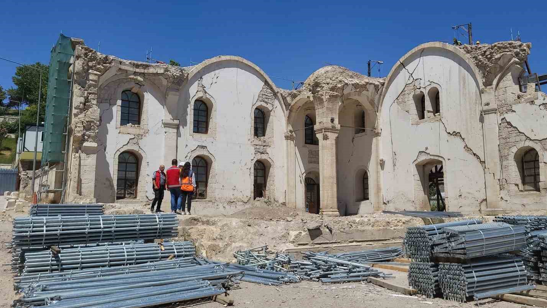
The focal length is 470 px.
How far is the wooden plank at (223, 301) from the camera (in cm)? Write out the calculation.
Opposite edges: (212, 298), (233, 302)
Actual size ≈ 31.9 cm
Size in pixels = √((233 - 212)² + (302 - 298)²) = 21 px
Distance from the camera = focal length · actual size / size in pixels = 470 · 31.9 / 21 = 714.0 cm
